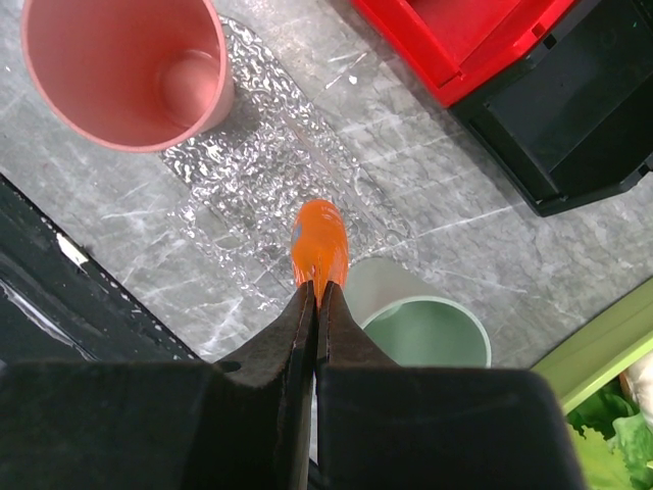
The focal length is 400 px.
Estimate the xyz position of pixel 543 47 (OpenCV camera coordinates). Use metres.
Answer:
(0.128, -0.119, 0.242)

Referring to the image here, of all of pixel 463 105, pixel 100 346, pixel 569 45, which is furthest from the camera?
pixel 100 346

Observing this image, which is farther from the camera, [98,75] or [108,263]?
[108,263]

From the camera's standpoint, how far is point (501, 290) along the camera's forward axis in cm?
37.0

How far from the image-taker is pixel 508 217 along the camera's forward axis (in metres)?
0.353

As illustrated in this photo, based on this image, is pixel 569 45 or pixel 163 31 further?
pixel 569 45

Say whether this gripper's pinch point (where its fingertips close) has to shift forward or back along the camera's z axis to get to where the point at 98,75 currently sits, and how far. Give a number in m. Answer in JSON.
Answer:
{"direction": "forward", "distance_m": 0.068}

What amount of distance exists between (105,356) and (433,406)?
0.388m

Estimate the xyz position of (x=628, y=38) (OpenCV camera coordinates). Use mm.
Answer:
(238, -165, 322)

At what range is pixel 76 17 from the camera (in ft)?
0.622

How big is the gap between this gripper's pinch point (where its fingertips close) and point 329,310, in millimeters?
39

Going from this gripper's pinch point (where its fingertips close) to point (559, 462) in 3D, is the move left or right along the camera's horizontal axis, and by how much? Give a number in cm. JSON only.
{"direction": "right", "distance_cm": 2.2}

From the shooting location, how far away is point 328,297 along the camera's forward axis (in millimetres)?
124

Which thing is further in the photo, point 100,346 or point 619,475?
point 100,346

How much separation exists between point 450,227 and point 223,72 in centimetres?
23.5

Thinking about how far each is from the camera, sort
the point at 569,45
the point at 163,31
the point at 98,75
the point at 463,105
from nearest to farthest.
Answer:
the point at 98,75, the point at 163,31, the point at 463,105, the point at 569,45

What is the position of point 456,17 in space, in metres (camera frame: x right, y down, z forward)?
(0.095, -0.174, 0.307)

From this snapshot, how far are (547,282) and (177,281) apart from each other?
1.095ft

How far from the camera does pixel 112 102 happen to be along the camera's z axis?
22.5 centimetres

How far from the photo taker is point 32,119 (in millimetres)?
299

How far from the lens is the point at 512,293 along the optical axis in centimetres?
37.2

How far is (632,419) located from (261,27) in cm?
40.8

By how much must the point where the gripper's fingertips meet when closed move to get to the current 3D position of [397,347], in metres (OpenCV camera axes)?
(0.056, 0.065, 0.169)

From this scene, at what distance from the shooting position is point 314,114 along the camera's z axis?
317 millimetres

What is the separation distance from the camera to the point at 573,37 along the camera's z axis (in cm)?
31.8

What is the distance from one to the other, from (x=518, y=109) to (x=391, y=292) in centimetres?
20.5

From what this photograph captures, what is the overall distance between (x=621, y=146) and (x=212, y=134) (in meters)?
0.311
